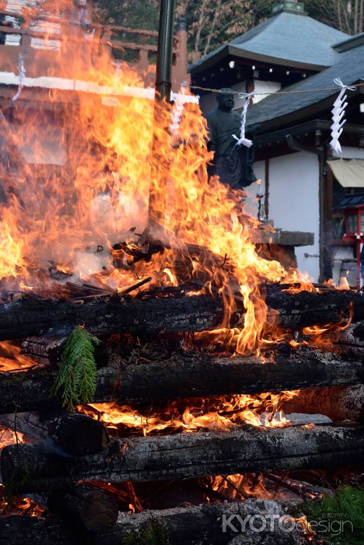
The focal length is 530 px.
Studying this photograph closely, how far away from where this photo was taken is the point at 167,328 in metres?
4.14

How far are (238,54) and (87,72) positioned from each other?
5.20m

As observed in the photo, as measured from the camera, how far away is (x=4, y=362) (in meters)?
4.36

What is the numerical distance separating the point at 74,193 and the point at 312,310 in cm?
727

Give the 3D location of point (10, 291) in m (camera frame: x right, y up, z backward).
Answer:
(-1.42, -0.16, -4.35)

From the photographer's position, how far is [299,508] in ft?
11.8

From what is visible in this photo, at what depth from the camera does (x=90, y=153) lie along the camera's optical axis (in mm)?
12430

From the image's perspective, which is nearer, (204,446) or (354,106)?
(204,446)

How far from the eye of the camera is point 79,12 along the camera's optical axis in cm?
1226

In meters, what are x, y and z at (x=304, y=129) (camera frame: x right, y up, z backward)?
(3.03, 3.53, -12.98)

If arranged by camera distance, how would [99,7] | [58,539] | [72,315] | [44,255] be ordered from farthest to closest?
[99,7]
[44,255]
[72,315]
[58,539]

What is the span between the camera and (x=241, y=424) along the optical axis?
4.02 meters

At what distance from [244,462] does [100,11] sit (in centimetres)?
1146

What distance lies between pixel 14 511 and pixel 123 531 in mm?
864

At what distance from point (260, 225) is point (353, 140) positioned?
6.64 metres

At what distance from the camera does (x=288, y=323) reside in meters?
4.65

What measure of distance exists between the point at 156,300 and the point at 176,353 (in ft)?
1.50

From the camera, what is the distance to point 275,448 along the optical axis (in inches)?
151

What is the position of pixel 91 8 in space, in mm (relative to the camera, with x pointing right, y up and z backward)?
(-2066, 6030, -12000)

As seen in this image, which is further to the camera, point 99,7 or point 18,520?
point 99,7

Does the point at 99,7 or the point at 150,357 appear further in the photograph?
the point at 99,7

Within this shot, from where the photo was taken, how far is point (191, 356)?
4.10 meters

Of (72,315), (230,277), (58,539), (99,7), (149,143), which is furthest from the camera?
(99,7)
